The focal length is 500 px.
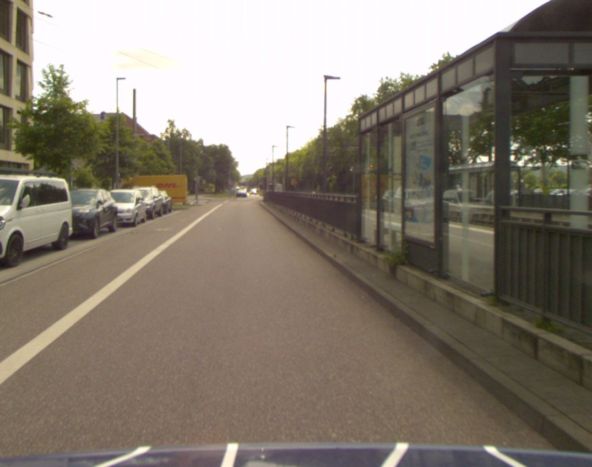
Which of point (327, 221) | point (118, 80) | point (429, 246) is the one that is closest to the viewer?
point (429, 246)

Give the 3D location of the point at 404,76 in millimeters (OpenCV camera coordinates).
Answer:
(14543, -21972, 70726)

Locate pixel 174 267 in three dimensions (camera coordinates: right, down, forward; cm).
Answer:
(-266, 73, 1052)

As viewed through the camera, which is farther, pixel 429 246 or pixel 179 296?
pixel 179 296

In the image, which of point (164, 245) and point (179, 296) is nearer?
point (179, 296)

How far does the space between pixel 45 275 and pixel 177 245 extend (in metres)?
5.26

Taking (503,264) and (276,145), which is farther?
(276,145)

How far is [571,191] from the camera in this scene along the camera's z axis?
4.96 metres

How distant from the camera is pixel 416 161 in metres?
7.10

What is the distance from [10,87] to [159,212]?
590 inches

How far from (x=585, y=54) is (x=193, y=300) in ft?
18.7

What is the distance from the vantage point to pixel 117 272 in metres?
10.1

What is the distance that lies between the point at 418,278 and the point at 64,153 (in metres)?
21.3

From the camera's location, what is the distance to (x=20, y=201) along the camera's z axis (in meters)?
10.1

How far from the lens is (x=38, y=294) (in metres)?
8.05

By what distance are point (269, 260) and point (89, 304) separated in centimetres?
470

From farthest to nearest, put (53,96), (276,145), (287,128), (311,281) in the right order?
(276,145)
(287,128)
(53,96)
(311,281)

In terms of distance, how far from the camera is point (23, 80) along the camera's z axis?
112ft

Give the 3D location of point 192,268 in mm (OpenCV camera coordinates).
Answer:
(-2275, 729, 10559)

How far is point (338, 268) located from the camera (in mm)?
9507

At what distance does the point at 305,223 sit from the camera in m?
17.6

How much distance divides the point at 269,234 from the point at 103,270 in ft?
24.8

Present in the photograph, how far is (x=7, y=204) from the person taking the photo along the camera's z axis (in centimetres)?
971
